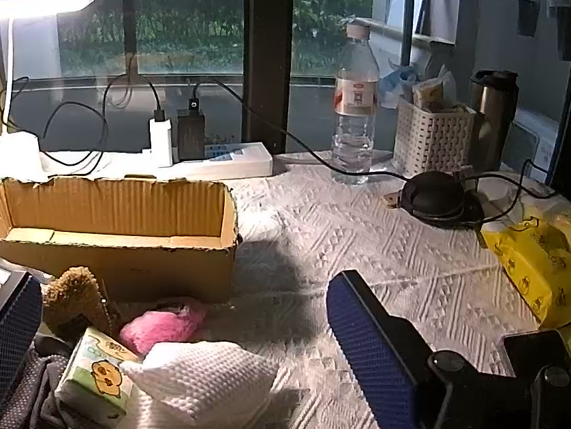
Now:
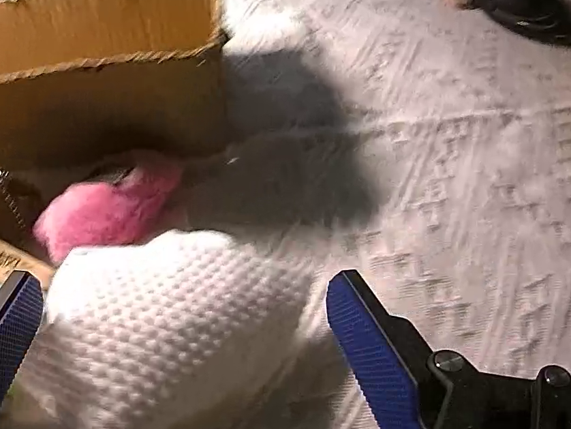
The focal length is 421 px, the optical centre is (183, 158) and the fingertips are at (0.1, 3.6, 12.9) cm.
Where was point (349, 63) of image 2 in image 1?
[306, 251]
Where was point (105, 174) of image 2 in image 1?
[167, 307]
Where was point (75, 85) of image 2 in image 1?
[154, 256]
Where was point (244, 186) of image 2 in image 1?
[239, 321]
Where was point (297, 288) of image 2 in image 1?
[271, 368]
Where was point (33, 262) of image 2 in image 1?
[127, 350]
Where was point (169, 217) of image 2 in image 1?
[199, 334]
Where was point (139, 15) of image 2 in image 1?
[174, 208]
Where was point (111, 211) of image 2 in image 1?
[175, 326]
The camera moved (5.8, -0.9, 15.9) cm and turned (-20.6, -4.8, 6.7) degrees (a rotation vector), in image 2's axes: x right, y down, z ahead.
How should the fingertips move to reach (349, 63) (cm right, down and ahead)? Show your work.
Same point in image 1: (306, 251)
Lens distortion: too large to triangulate
Depth by eye ≈ 26.7 cm
Right of the camera ≈ 11.3 cm
Down from the camera ≈ -6.6 cm
Offset = (right, down, depth) − fingertips = (11.3, -6.6, 26.7) − (0.1, 3.6, 12.9) = (11.2, -10.2, 13.8) cm
Between the fingers? no
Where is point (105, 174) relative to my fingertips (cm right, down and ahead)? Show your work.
Same point in image 1: (167, 307)
Lens distortion: small
With the camera's turn undone = (167, 307) rotated by (20.6, 4.8, -6.7) degrees = (210, 149)
Parallax in x = 210 − 105 = 105 px
Pixels from centre = 210 − 183 = 27 px
Depth = (focal length × move right − pixels from centre × move ahead) ÷ parallax = (421 × 5.8 − 27 × 15.9) ÷ 105 = (2441.8 − 429.3) ÷ 105 = 2012.5 ÷ 105 = 19.2 cm
Right of the camera = (x − centre x) × depth ÷ focal length = (105 − 183) × 19.2 ÷ 421 = -3.6 cm
Down from the camera = (y − centre y) × depth ÷ focal length = (174 − 158) × 19.2 ÷ 421 = 0.7 cm
Offset = (right, down, depth) − fingertips = (-3.6, 0.7, 19.2) − (0.1, 3.6, 12.9) = (-3.7, -2.9, 6.3) cm
Between the fingers? no
